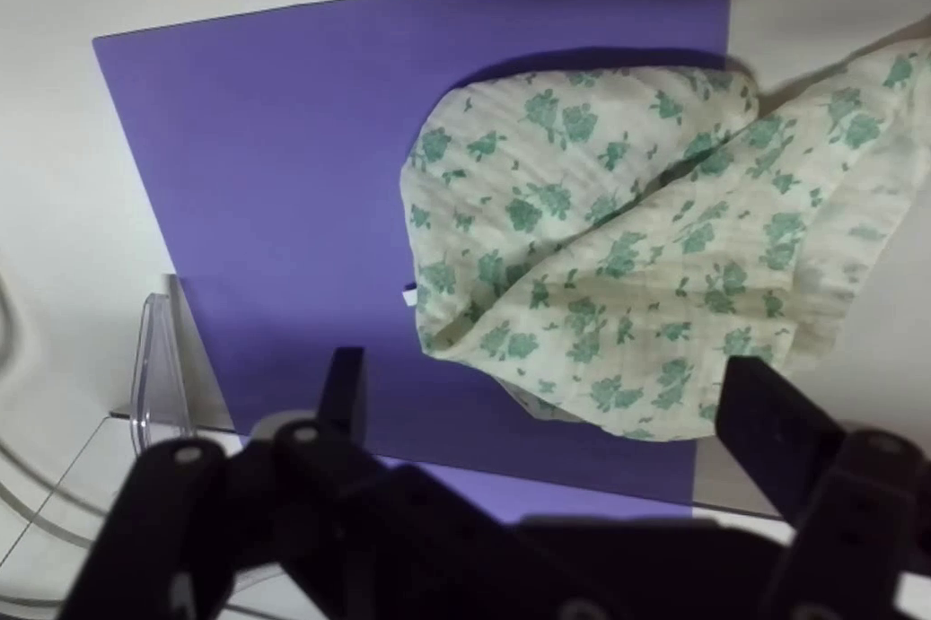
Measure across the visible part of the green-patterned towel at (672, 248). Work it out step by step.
Actual span ≈ 20.6 cm
Edges: (416, 275), (895, 226)
Apparent span = √((895 − 416)² + (275 − 226)²) = 481 px
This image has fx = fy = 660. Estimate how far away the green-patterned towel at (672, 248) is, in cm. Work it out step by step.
Distance from the camera = focal length × actual span / apparent span = 660 × 20.6 / 481 = 28.3 cm
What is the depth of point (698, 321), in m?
0.274
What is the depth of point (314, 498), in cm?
10.3
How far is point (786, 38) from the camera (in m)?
0.251
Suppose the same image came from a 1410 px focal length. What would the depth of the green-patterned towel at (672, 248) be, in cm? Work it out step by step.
Distance from the camera = focal length × actual span / apparent span = 1410 × 20.6 / 481 = 60.4 cm
